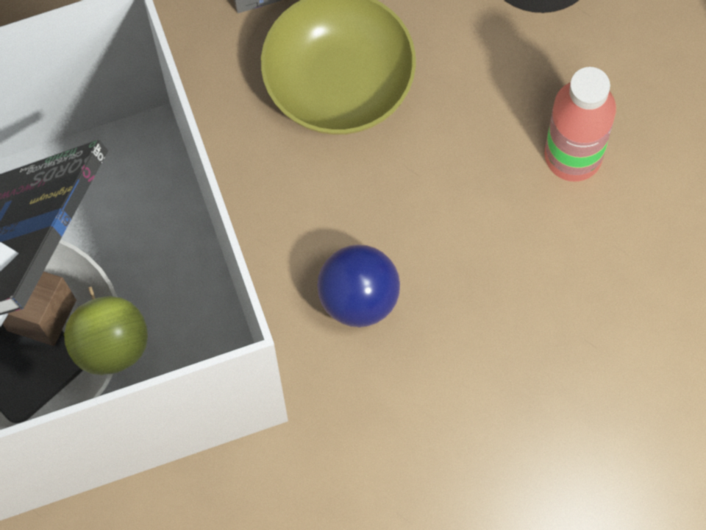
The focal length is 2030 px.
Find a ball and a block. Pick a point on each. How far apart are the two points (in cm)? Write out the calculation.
Ball: pixel (359, 285), depth: about 159.8 cm
Block: pixel (43, 311), depth: about 155.0 cm
Gap in the image plane: about 24.2 cm
Depth gap = 159.8 - 155.0 = 4.8 cm
Total distance = sqrt(gap in the image plane^2 + depth gap^2) = sqrt(24.2^2 + 4.8^2) = 24.7 cm
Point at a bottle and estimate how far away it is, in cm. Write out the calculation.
Pixel: (580, 126)
Opposite edges: (551, 116), (610, 131)
Size in pixels = sqrt((610 - 551)^2 + (131 - 116)^2) = 61 px
True size: about 4.8 cm
Distance = focal length * true size / size in pixels = 2030 * 4.8 / 61 = 159.7 cm
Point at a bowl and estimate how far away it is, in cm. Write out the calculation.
Pixel: (338, 64)
Opposite edges: (261, 67), (415, 67)
Size in pixels = 415 - 261 = 154 px
True size: about 12.9 cm
Distance = focal length * true size / size in pixels = 2030 * 12.9 / 154 = 170.0 cm
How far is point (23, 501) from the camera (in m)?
1.58
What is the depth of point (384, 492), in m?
1.61
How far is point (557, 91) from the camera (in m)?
1.72
